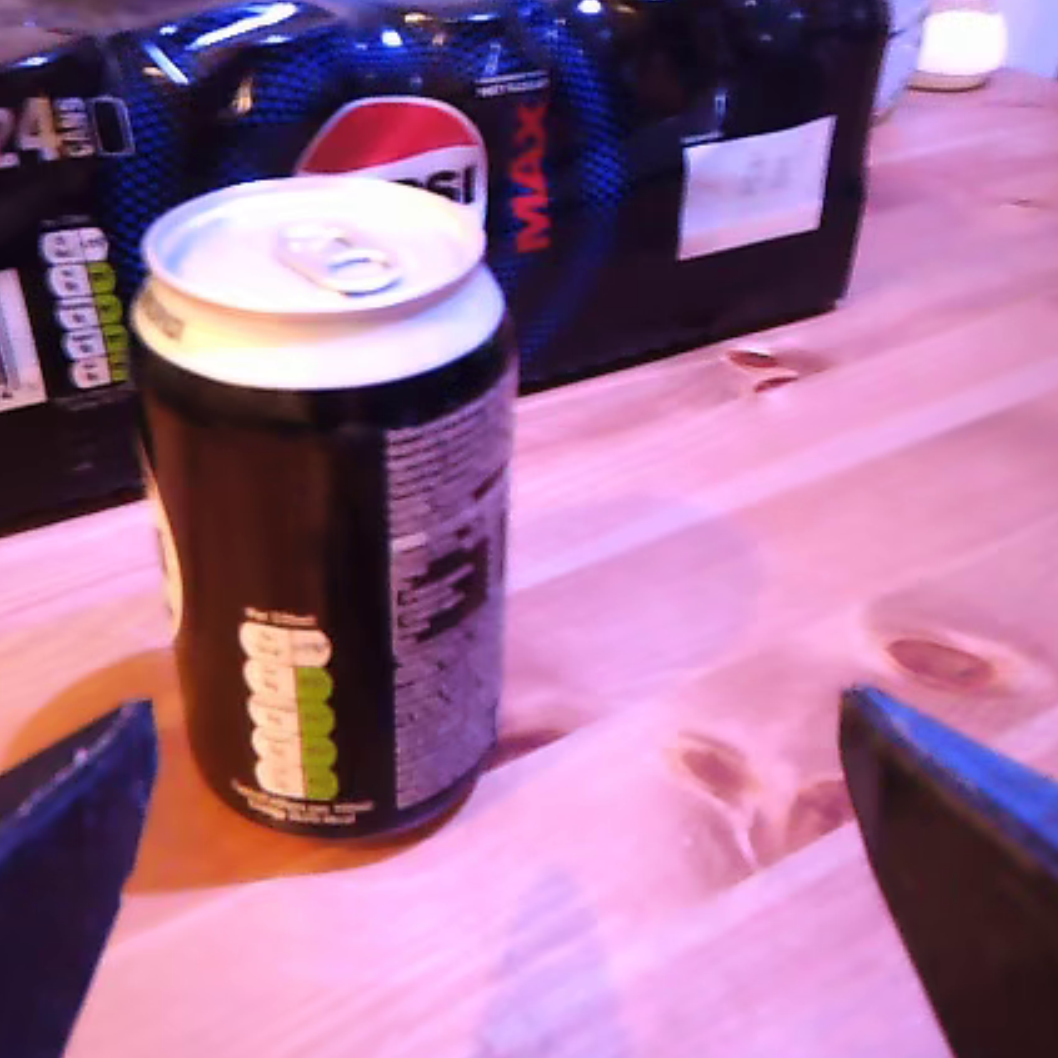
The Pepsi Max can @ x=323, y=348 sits 16.4 cm from the camera.
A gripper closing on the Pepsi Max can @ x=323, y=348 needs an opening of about 5.8 cm.
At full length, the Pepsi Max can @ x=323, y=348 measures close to 12.0 cm.
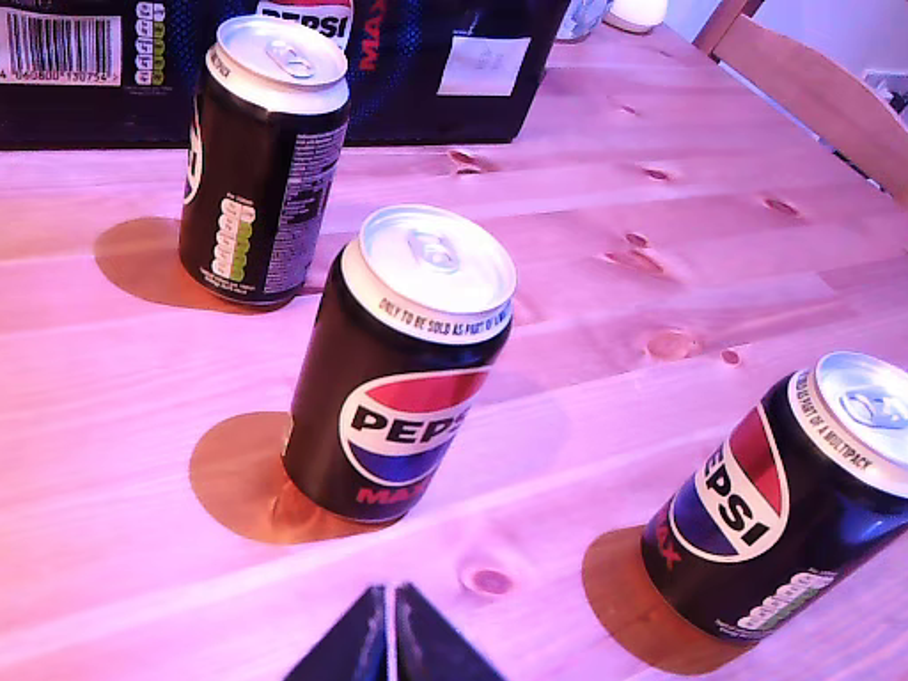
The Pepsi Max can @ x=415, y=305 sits 24.8 cm from the camera.
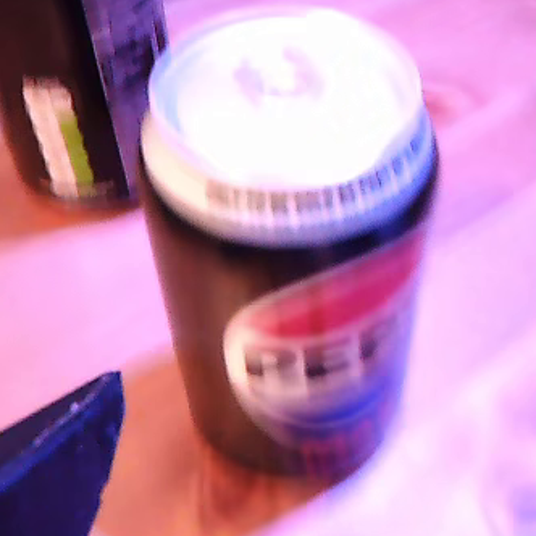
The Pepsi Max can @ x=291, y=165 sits 13.0 cm from the camera.
